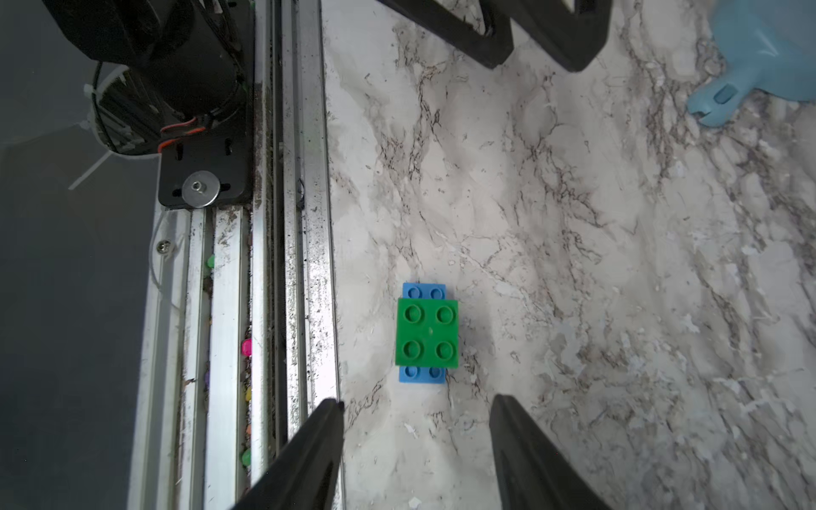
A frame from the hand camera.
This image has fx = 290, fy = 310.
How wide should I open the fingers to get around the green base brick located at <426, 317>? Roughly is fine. 3 centimetres
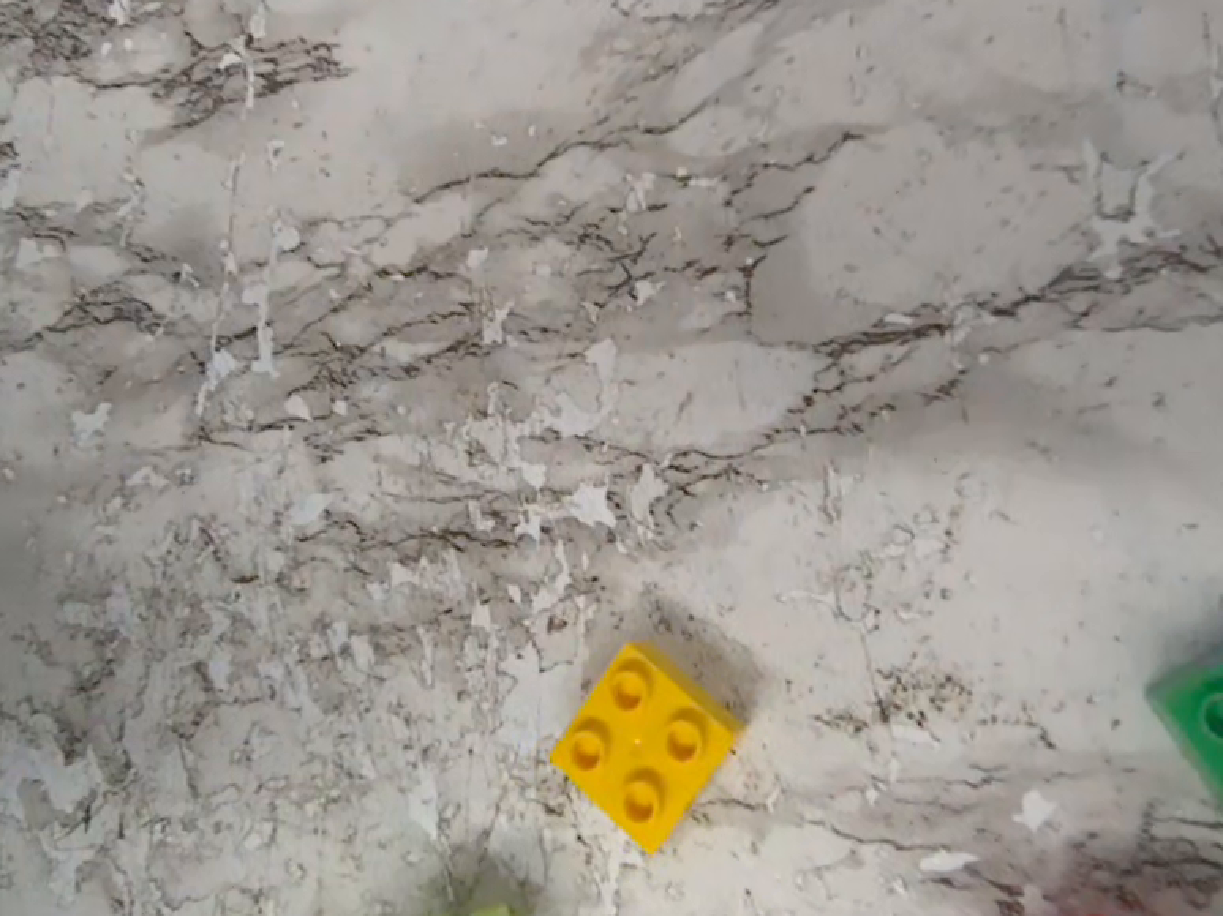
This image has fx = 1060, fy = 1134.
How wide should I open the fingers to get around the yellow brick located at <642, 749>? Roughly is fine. 3 centimetres
